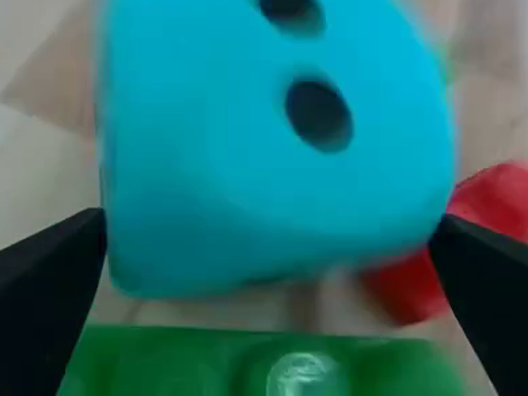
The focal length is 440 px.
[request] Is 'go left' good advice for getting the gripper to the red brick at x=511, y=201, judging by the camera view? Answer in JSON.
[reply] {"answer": "no"}
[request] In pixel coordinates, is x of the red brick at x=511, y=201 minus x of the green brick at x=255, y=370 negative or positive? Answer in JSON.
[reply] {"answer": "positive"}
